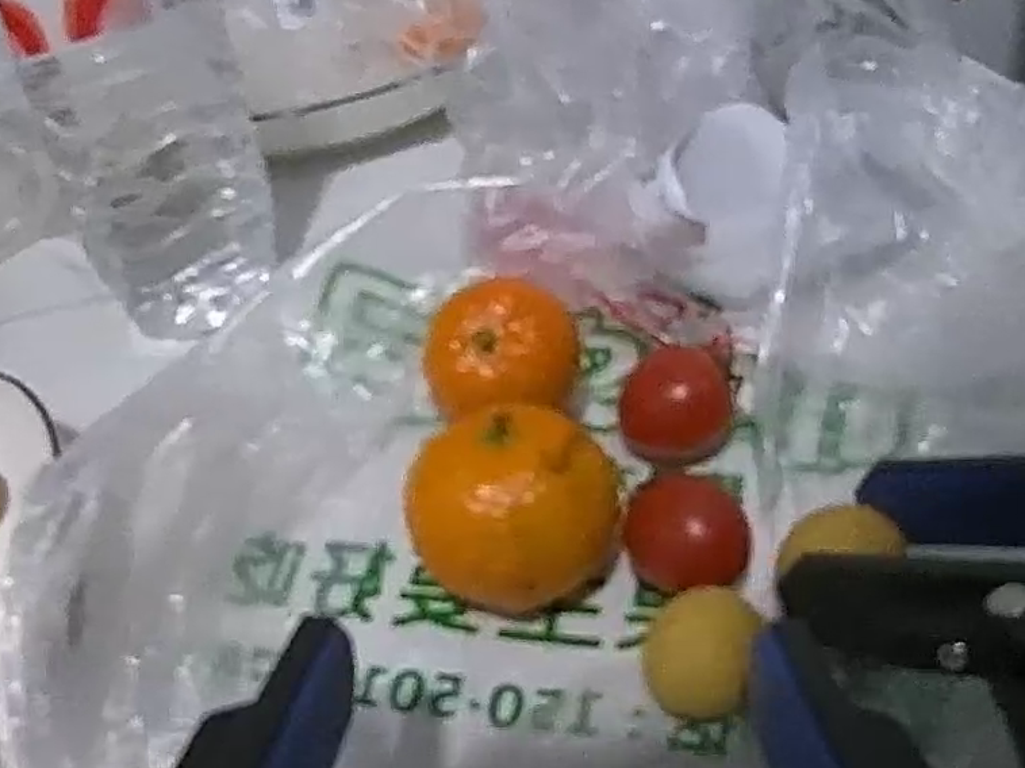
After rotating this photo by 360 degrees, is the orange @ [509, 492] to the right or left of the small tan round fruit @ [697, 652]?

Left

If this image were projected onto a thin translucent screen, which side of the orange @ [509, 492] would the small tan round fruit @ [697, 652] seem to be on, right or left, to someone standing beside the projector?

Right

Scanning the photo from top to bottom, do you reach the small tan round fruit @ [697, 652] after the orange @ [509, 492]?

Yes

